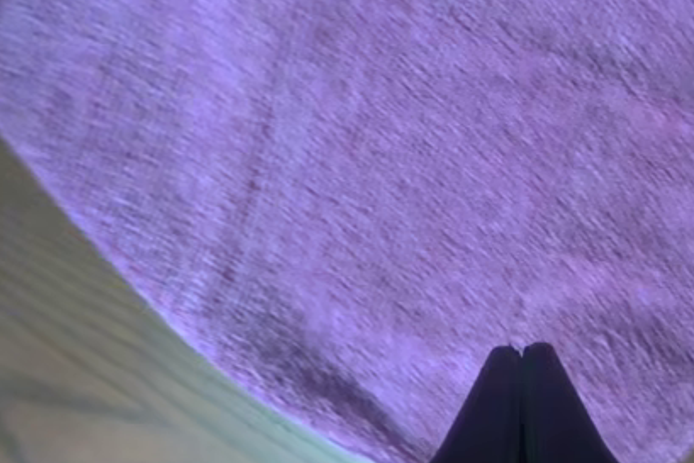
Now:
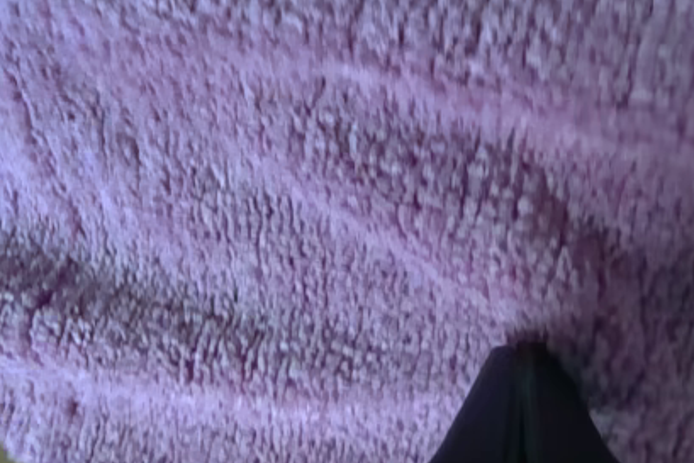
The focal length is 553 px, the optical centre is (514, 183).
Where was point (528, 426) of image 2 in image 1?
on the gripper
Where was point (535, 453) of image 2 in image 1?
on the gripper
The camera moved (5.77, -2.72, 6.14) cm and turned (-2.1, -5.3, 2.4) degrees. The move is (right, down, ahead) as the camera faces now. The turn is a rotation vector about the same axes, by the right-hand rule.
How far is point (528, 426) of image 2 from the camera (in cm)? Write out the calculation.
Same point in image 1: it moves with the camera, so can't triangulate
Depth ≈ 6.6 cm
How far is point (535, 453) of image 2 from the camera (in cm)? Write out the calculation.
Same point in image 1: it moves with the camera, so can't triangulate
Depth ≈ 6.0 cm
